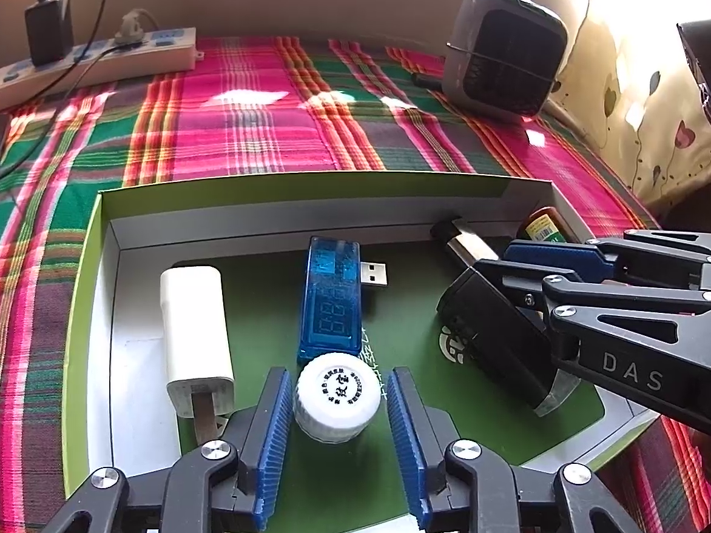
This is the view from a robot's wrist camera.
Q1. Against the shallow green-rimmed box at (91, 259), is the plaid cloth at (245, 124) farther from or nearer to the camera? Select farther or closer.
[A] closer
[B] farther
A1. [B]

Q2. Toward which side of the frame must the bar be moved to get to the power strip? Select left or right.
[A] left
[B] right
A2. [A]

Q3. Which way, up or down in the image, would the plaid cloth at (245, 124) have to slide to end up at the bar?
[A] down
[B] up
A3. [A]

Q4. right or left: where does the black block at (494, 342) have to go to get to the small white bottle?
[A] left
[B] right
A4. [A]

